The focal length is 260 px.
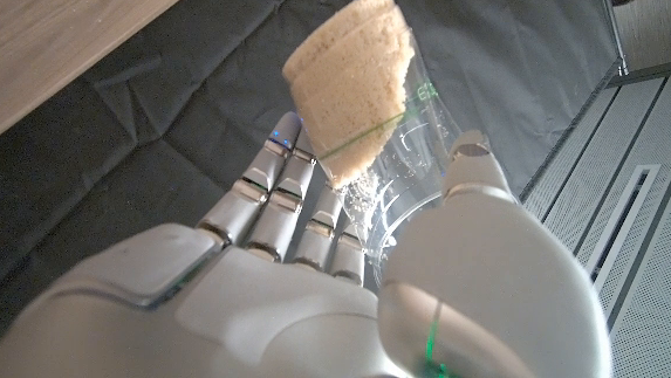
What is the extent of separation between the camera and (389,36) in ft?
0.315

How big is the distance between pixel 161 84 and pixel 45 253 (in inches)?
11.14

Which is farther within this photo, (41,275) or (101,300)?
(41,275)

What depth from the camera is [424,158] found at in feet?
0.329

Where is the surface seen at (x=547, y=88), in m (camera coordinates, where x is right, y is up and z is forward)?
(0.650, 0.283, 0.814)

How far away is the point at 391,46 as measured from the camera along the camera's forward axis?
0.096 m

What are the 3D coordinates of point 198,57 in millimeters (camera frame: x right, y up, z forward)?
(-222, 195, 435)

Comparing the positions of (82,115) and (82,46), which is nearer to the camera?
(82,46)

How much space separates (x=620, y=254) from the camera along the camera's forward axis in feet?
3.963

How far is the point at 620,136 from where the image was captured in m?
1.628

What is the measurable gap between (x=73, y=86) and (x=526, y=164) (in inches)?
41.82

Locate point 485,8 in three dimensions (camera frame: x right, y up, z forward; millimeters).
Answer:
(378, 418, 680)

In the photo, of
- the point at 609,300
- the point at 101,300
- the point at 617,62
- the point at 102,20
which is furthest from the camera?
the point at 609,300

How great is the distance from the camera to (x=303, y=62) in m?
0.104

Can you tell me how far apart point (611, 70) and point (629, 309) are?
897mm

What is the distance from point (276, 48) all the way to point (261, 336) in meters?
0.508

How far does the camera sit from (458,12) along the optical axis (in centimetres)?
64.6

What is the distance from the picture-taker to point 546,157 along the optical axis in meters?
0.855

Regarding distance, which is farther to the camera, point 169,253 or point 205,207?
point 205,207

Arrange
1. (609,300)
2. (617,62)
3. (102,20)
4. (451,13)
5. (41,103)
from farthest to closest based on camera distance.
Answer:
(609,300), (617,62), (451,13), (41,103), (102,20)

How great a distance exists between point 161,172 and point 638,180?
6.971 ft

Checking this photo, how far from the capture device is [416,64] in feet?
0.323

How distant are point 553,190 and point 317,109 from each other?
207.3 cm
